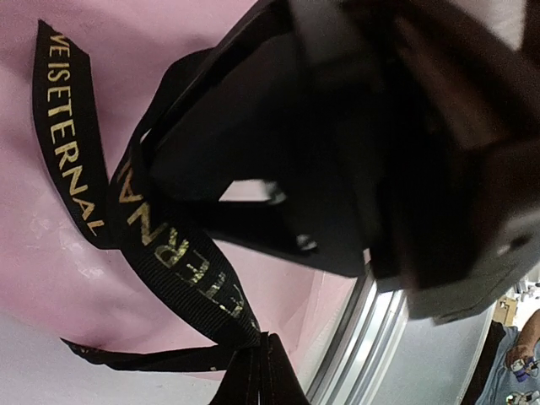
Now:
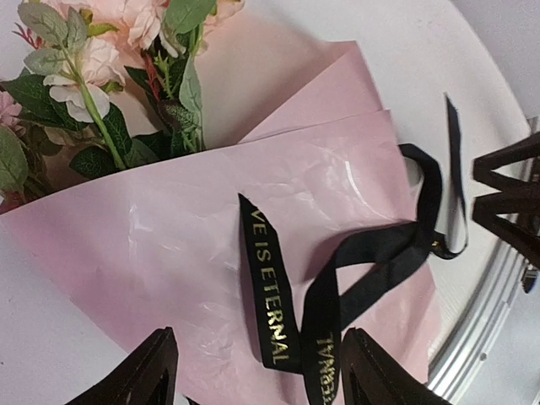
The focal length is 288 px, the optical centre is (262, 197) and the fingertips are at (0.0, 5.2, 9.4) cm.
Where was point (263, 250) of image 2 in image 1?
[60, 70]
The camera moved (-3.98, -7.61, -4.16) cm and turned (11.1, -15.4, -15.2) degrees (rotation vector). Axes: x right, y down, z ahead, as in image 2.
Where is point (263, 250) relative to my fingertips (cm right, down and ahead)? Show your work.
In image 1: (60, 70)
Lens distortion: too large to triangulate
Depth ≈ 16.4 cm
Right of the camera = (x − centre x) × depth / focal length = (263 − 262) × 16.4 / 288 = 0.1 cm
Down from the camera = (y − centre y) × depth / focal length = (250 − 197) × 16.4 / 288 = 3.0 cm
From the fingertips = (right, down, depth) − fingertips = (0.1, 3.0, 16.4) − (0.0, 5.2, 9.4) = (0.1, -2.2, 7.0) cm
If I closed now, would that point be between the fingertips? no
